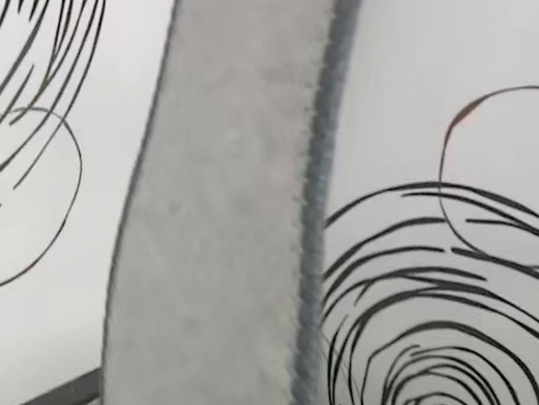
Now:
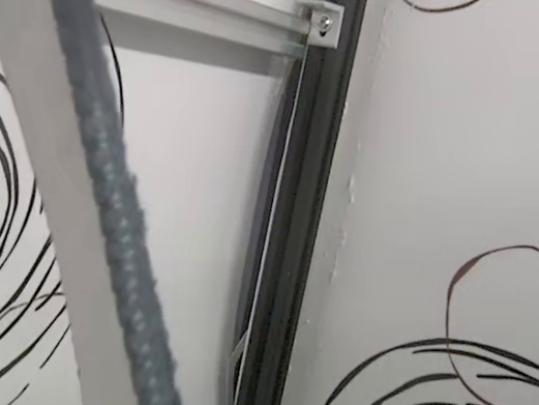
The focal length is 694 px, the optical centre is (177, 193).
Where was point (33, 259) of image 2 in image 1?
[9, 65]
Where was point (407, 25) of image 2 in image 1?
out of view
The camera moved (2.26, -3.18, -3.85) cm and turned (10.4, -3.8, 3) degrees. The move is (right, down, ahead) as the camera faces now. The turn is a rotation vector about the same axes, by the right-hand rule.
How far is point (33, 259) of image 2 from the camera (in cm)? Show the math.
Match in image 1: (9, 65)
Lens distortion: small, but non-square pixels can throw off triangulation
Estimated depth ≈ 46.6 cm
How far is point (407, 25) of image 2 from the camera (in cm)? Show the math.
Match in image 1: out of view, so can't triangulate
Estimated depth ≈ 54.4 cm
